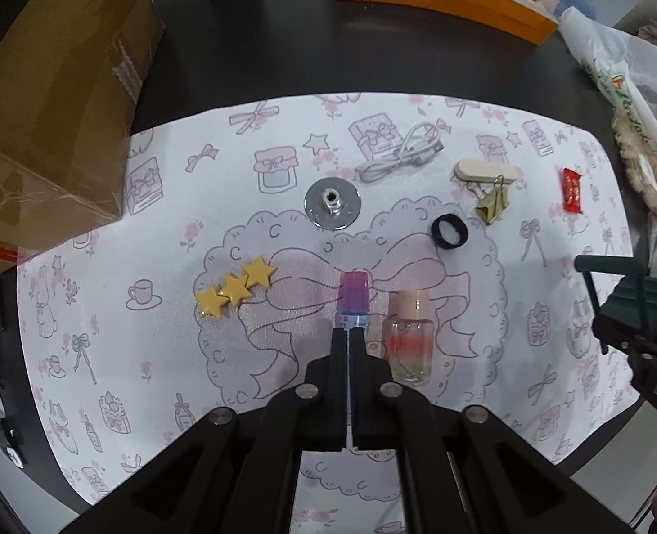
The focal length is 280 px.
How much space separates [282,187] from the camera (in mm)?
180

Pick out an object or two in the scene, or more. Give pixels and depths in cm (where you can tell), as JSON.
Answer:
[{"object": "white cable", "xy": [401, 158]}, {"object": "cardboard box", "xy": [56, 102]}, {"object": "shiny metal disc", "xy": [332, 197], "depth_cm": 17.1}, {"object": "black ring", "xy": [449, 232]}]

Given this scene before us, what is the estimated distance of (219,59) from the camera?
0.627 feet

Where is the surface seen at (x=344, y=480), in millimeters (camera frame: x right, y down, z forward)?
(9, 157, 159)

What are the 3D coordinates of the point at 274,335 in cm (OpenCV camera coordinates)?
(-3.4, 4.3, 16.9)

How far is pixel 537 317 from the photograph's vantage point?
0.18 m

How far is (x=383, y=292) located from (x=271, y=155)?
122mm

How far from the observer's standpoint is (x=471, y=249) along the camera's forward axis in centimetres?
18.2

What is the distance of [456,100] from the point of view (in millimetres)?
197

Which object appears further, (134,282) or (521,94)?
(521,94)

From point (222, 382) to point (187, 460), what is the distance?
0.417 ft

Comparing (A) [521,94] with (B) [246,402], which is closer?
(B) [246,402]

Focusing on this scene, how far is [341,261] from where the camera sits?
0.578 feet

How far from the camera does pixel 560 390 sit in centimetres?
17.3

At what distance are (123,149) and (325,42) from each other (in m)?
0.20

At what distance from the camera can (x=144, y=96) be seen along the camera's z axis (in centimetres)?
18.4

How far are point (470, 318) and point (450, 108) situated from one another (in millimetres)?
176
